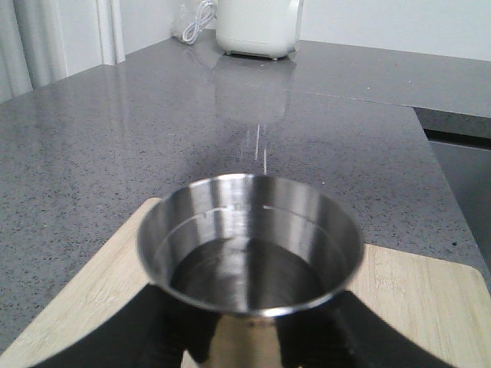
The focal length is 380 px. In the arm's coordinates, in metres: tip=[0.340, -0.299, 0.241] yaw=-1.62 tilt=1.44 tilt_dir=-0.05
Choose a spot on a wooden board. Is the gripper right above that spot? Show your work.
Wooden board: pixel (435, 300)
Where the gripper would land: (244, 276)
Error right in the picture ≈ 0.136 m
Error up in the picture ≈ 0.101 m (measured in the arm's xy plane; from this camera angle, the point appears below the landing spot)
Picture right, in the arm's axes = (cos(yaw), sin(yaw)) = (cos(-1.62), sin(-1.62)) = (-0.049, -0.999)
Picture up, in the arm's axes = (-sin(yaw), cos(yaw)) = (0.999, -0.049)
Move = error right * picture right + error up * picture up = 0.136 * (-0.049, -0.999) + 0.101 * (0.999, -0.049) = (0.094, -0.141) m
Goal = tip + move = (0.340, -0.299) + (0.094, -0.141) = (0.434, -0.440) m
Length of the move = sqrt(0.094^2 + (-0.141)^2) = 0.169 m
Lined up (within 0.02 m)? 0.169 >= 0.02, so no
